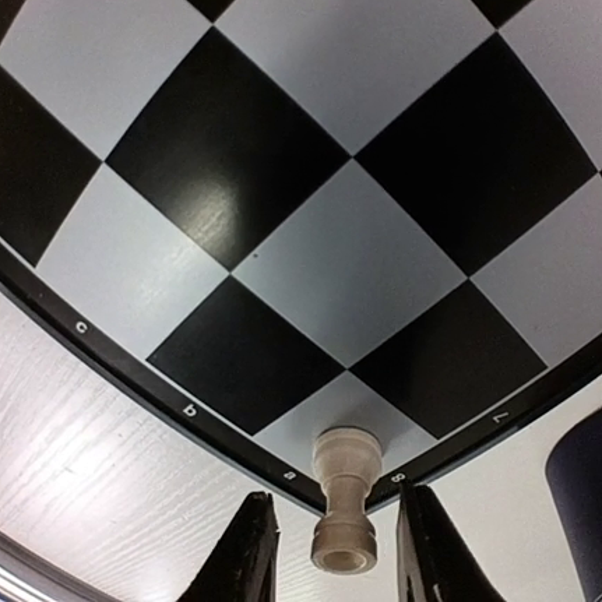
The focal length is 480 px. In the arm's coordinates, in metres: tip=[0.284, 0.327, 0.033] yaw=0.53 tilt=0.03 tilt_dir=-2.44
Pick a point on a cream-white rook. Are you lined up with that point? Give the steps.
Cream-white rook: pixel (345, 520)
Going straight down, the gripper lands at: (337, 512)
Error right in the image ≈ 0.002 m
Error up in the image ≈ 0.005 m
Image right, in the arm's axes = (cos(yaw), sin(yaw)) = (cos(0.53), sin(0.53)) = (0.863, 0.506)
Image up, in the arm's axes = (-sin(yaw), cos(yaw)) = (-0.506, 0.863)
Move = error right × image right + error up × image up = 0.002 × (0.863, 0.506) + 0.005 × (-0.506, 0.863) = (-0.001, 0.005) m
Target = tip + move = (0.284, 0.327) + (-0.001, 0.005) = (0.283, 0.332) m
Length of the move = √((-0.001)² + 0.005²) = 0.005 m
Lined up (within 0.02 m)? 0.005 < 0.02, so yes
